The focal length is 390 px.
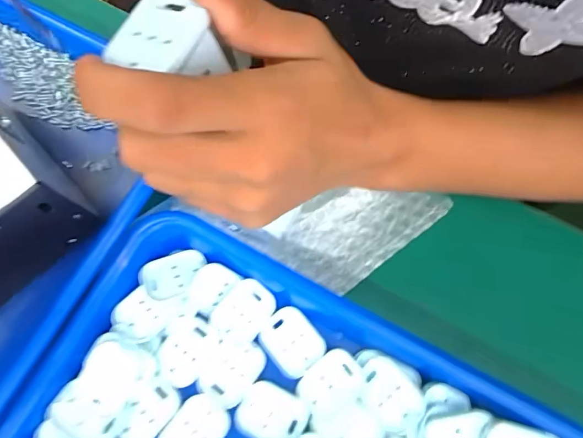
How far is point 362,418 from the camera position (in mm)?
227

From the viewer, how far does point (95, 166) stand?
0.892ft

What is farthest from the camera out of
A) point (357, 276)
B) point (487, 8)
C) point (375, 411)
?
point (357, 276)

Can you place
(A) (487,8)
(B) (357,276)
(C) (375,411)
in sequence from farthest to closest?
(B) (357,276)
(C) (375,411)
(A) (487,8)

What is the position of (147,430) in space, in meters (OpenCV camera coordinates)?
(-0.084, 0.123, 0.230)

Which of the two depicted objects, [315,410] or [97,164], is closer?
[315,410]

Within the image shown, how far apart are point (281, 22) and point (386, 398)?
203 mm

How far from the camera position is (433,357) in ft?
0.75

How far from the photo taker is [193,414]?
0.763 feet

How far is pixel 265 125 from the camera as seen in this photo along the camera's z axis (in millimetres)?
142

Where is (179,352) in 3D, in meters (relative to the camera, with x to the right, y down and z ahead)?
(-0.068, 0.081, 0.240)

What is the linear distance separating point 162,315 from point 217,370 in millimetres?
47

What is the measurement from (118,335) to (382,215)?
18.5cm

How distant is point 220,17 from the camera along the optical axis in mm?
137

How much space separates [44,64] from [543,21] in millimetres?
318

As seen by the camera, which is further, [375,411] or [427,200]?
[427,200]

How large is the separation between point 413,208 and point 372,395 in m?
0.12

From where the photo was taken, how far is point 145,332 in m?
0.24

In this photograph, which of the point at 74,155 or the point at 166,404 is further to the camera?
the point at 74,155

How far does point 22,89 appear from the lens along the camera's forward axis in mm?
289

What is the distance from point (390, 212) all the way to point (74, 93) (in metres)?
0.24

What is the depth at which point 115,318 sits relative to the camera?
235 millimetres

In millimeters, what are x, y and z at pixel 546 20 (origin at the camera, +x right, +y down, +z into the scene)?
(100, -78, 155)
